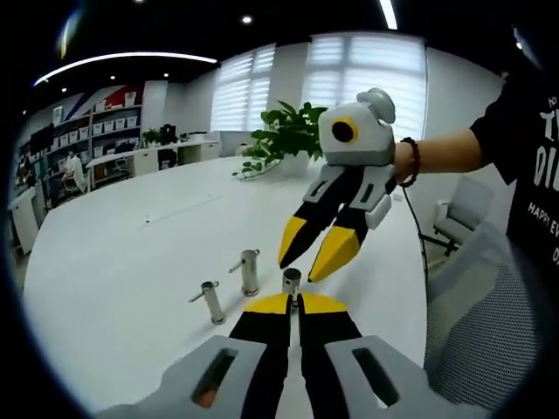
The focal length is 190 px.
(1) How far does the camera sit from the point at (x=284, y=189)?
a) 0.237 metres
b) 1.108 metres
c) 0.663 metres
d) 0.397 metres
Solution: c
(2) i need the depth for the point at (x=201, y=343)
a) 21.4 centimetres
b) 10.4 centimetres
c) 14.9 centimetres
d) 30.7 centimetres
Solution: c
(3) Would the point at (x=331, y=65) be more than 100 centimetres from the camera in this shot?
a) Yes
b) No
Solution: a
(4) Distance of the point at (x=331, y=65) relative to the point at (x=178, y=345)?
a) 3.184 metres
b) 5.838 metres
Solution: a
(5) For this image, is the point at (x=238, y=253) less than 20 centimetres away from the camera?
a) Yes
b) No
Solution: b
